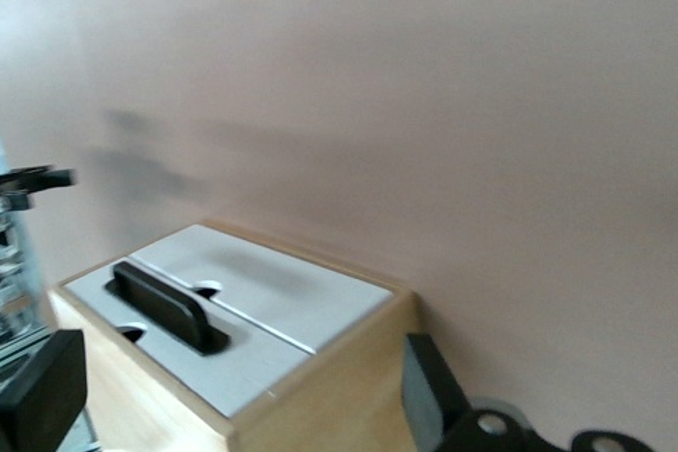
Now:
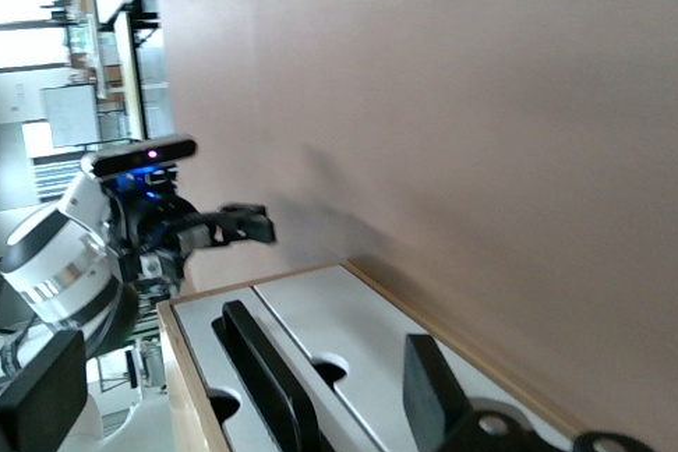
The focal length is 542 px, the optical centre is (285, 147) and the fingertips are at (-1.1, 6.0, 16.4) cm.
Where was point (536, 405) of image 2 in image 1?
[357, 274]
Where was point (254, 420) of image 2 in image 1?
[159, 335]
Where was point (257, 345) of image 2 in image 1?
[151, 284]
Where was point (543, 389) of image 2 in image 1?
[358, 262]
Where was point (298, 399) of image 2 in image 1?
[192, 307]
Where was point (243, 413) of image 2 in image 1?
[149, 333]
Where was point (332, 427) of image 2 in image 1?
[215, 320]
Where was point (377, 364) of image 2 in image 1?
[242, 278]
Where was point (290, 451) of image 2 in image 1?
[192, 340]
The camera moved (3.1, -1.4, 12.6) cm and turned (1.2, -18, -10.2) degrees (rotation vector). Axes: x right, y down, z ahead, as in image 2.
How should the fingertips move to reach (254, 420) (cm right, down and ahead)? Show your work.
In image 1: (159, 335)
Lens distortion: small
With the camera's turn undone = (159, 335) rotated by (-1.2, 18, 10.2) degrees = (299, 332)
Shift in y = 332 - 420 = -88 px
Pixels from centre = 332 - 147 = 185 px
Depth = (focal length * move down - pixels from centre * move ahead) / shift = (542 * (-1.4) - 185 * 12.6) / (-88) = (-758.8 - 2331) / (-88) = -3089.8 / (-88) = 35.1 cm
Right of the camera ≈ -2.0 cm
Down from the camera ≈ 17.9 cm
From the fingertips = (right, down, depth) - fingertips = (-2.0, 17.9, 35.1) - (-1.1, 6.0, 16.4) = (-0.9, 11.9, 18.7) cm
Would the fingertips close on that exact spot? no
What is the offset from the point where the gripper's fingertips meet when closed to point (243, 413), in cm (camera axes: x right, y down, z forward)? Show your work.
In image 1: (149, 333)
Lens distortion: small
With the camera's turn undone = (149, 333) rotated by (-1.2, 18, 10.2) degrees = (290, 327)
Shift in y = 327 - 413 = -86 px
Pixels from centre = 327 - 147 = 180 px
Depth = (focal length * move down - pixels from centre * move ahead) / shift = (542 * (-1.4) - 180 * 12.6) / (-86) = (-758.8 - 2268) / (-86) = -3026.8 / (-86) = 35.2 cm
Right of the camera ≈ -2.7 cm
Down from the camera ≈ 17.5 cm
From the fingertips = (right, down, depth) - fingertips = (-2.7, 17.5, 35.2) - (-1.1, 6.0, 16.4) = (-1.6, 11.5, 18.8) cm
Would the fingertips close on that exact spot? no
